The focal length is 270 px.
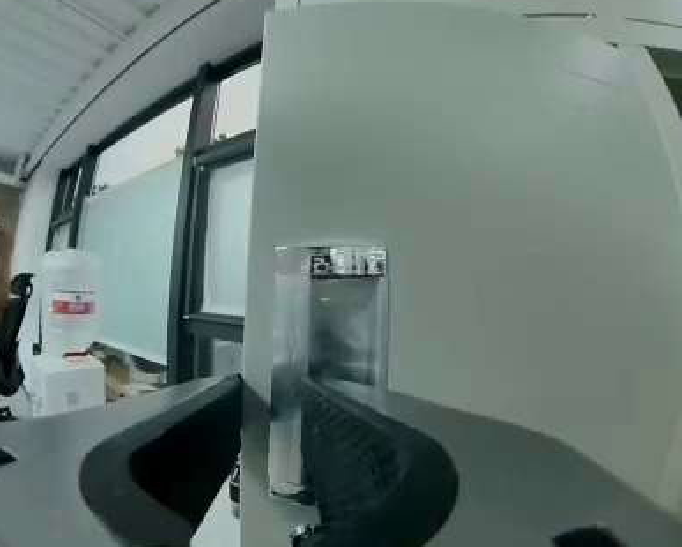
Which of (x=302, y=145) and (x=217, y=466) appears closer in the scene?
(x=217, y=466)

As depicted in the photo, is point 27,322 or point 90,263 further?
point 27,322

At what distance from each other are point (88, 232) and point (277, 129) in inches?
103.96

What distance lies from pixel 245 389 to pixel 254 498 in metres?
0.060

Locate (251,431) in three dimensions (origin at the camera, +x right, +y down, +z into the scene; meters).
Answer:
(-0.037, 0.073, 0.107)

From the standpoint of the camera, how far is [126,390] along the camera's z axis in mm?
1387

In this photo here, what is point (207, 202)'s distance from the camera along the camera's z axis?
4.062 feet

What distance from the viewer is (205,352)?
3.993 feet

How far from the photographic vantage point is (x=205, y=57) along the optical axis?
120.3 cm

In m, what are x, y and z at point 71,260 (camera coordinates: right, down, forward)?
(-1.164, -0.038, 0.789)

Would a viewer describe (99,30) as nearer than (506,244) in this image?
No

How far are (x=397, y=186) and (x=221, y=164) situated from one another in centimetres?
134.7

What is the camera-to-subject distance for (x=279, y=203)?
4.60 inches

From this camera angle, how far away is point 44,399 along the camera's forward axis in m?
0.599

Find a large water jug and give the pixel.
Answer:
(69, 304)

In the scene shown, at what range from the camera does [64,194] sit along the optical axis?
195.6 cm

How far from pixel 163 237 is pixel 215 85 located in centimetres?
102.2

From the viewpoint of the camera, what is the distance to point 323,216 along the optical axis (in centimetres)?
12.0
